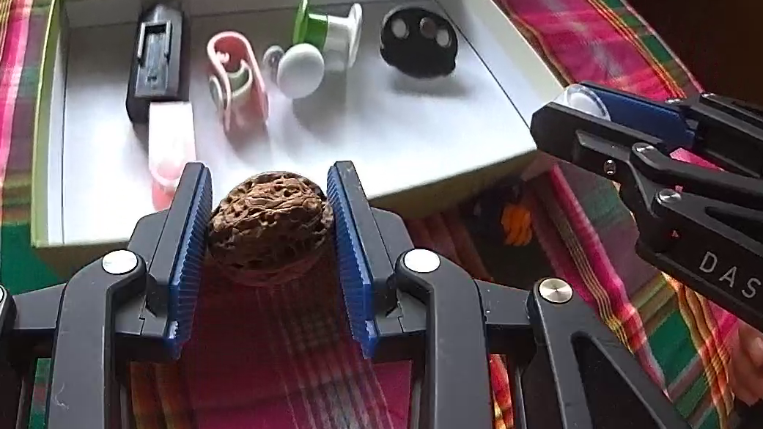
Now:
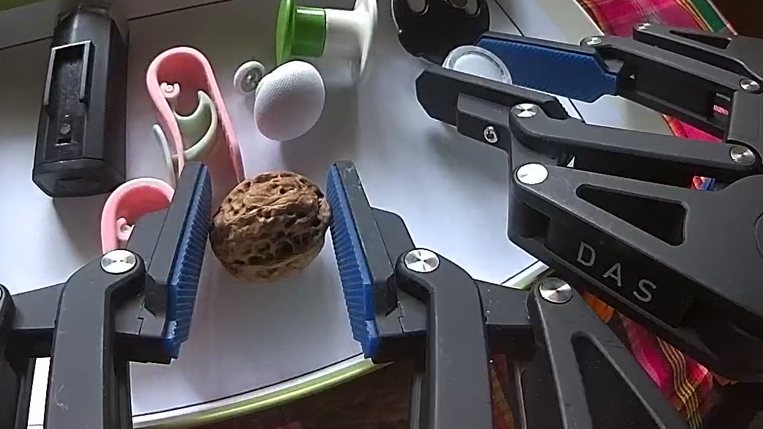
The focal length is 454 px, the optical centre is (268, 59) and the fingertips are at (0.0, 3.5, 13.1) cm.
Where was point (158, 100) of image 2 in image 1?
[215, 62]
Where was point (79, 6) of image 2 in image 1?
[159, 0]
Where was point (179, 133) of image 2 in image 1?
[228, 83]
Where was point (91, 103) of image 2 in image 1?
[171, 59]
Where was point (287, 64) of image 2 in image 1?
[299, 45]
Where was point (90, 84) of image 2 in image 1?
[170, 47]
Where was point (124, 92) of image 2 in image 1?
[188, 59]
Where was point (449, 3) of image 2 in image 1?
[423, 34]
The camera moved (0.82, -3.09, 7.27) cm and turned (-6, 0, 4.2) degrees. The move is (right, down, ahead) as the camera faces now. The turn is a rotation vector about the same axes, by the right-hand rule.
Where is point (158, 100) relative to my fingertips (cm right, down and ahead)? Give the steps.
Match in image 1: (215, 62)
Lens distortion: small
With the camera's turn undone = (215, 62) rotated by (6, 0, -4.2) degrees = (213, 18)
Shift in y = 18 - 100 = -82 px
Pixels from centre = 18 - 59 = -41 px
Depth = (focal length * move down - pixels from centre * move ahead) / shift = (454 * (-3.09) - (-41) * 7.27) / (-82) = (-1402.86 - (-298.07)) / (-82) = -1104.79 / (-82) = 13.5 cm
Right of the camera = (x - centre x) * depth / focal length = (158 - 268) * 13.5 / 454 = -3.3 cm
Down from the camera = (y - centre y) * depth / focal length = (100 - 59) * 13.5 / 454 = 1.2 cm
Offset = (right, down, depth) - fingertips = (-3.3, 1.2, 13.5) - (0.0, 3.5, 13.1) = (-3.3, -2.3, 0.4) cm
Is that point where the fingertips would close? no
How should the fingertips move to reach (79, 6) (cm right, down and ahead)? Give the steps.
Match in image 1: (159, 0)
Lens distortion: too large to triangulate
Depth by eye: about 15.2 cm
Right of the camera: about -6.8 cm
Down from the camera: about -1.9 cm
Offset = (right, down, depth) - fingertips = (-6.8, -1.9, 15.2) - (0.0, 3.5, 13.1) = (-6.8, -5.4, 2.1) cm
Is that point where the fingertips would close? no
